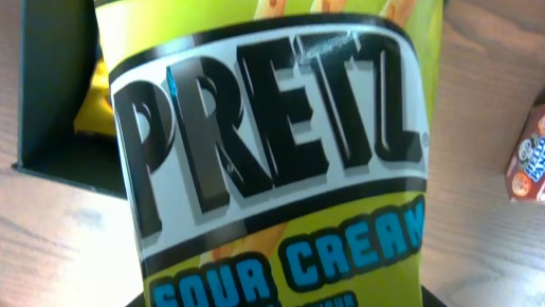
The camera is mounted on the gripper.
What depth would a depth sensor at the camera report for the surface at <431, 24>? Answer in a sentence. -> It's about 7.1 cm away.
What is the Euclidean distance between the surface at <532, 237> and the surface at <443, 137>? Answer in a sentence. -> It comes to 13.7 cm.
camera to the surface at <532, 237> distance pls
Answer in a sentence. -> Its depth is about 29.9 cm.
What is the distance between the camera and the surface at <455, 206>? Tell me briefly. -> Depth: 28.9 cm.
Depth estimate for the surface at <443, 137>, please. Answer in a sentence. -> The depth is 26.7 cm.
Farther one, the surface at <126, 2> or the surface at <470, 21>? Answer in a sentence. -> The more distant is the surface at <470, 21>.
In this picture, how far from the camera is the surface at <137, 187>? Tell me briefly. -> Approximately 6.3 cm.
